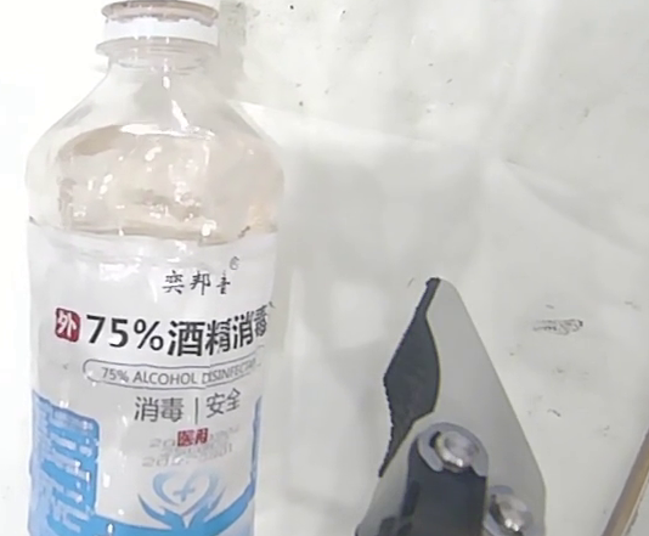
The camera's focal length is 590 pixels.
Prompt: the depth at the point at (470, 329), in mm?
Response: 130 mm

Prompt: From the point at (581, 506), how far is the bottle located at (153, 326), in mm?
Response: 157 mm

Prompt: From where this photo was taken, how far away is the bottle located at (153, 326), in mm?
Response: 124 mm

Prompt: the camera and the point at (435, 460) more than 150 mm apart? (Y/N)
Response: N

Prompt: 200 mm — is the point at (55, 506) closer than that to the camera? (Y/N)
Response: Y

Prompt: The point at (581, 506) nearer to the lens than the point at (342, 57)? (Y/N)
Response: N

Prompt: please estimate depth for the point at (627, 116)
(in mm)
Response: 185 mm

